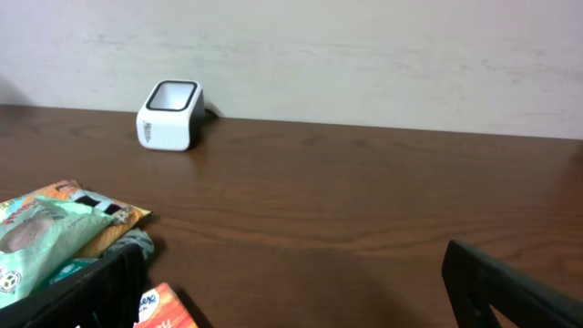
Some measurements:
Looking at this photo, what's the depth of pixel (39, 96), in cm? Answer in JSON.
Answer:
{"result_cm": 63.3}
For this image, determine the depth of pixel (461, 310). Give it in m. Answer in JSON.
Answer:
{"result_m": 0.087}
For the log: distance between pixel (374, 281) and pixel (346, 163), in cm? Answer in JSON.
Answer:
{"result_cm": 22.4}
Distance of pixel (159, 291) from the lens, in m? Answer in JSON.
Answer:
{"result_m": 0.237}
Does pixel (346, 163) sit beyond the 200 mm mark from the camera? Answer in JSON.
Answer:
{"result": true}
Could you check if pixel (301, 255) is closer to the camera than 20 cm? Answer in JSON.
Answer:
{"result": false}
